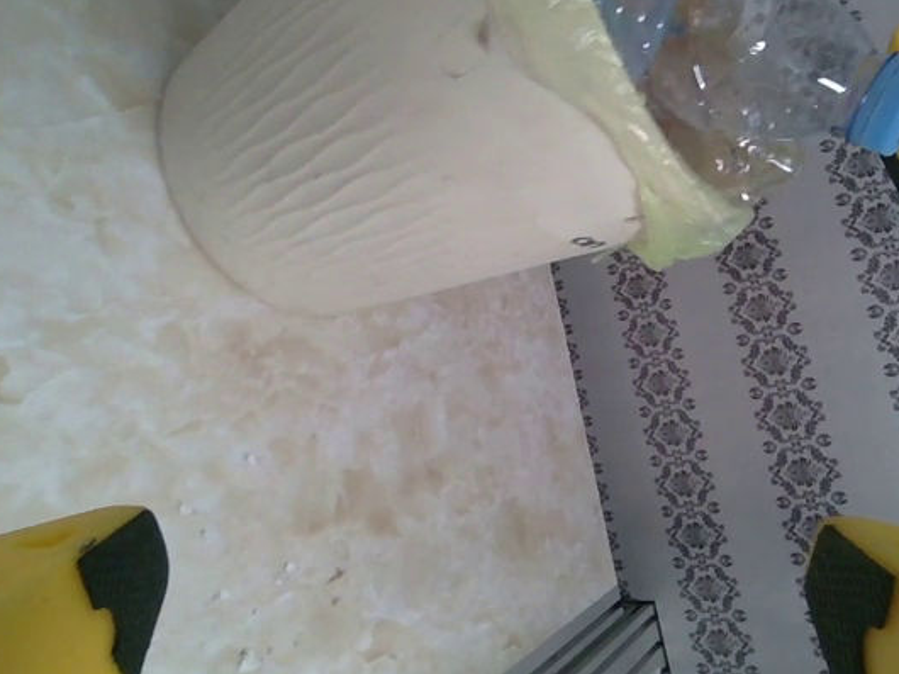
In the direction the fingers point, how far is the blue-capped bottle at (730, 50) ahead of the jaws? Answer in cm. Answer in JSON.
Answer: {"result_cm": 19.3}
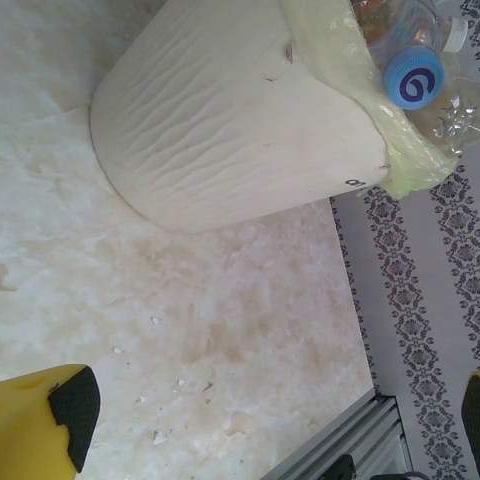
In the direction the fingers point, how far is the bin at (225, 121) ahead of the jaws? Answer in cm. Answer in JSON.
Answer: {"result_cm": 23.3}
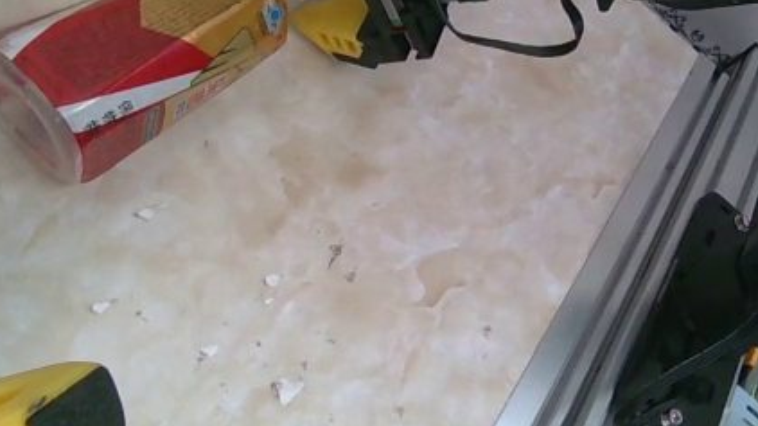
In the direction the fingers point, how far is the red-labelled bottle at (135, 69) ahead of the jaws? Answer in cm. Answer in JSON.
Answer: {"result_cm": 24.0}
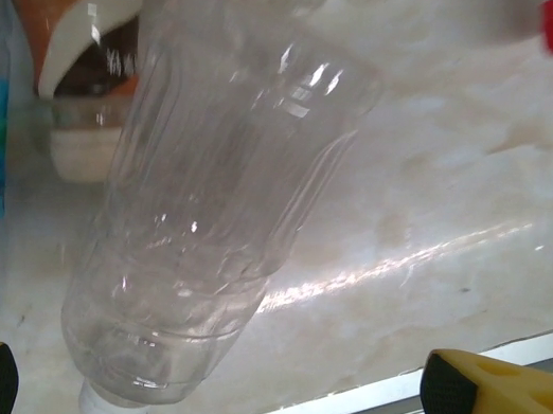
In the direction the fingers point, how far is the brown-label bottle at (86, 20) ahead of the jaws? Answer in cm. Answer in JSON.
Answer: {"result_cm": 6.8}
